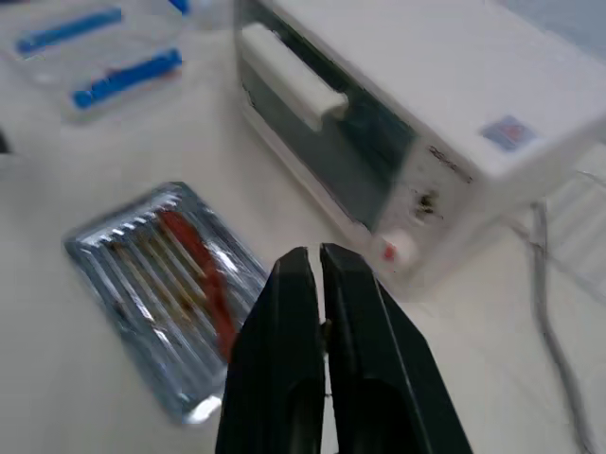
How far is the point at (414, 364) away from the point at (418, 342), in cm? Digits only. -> 0.5
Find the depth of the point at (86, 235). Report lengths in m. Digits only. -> 0.375
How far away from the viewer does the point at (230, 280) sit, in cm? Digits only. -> 35.1
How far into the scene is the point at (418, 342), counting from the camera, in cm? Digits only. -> 6.5
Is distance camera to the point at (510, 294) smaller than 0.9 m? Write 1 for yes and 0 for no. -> 1
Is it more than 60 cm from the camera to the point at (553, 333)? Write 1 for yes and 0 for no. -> 0
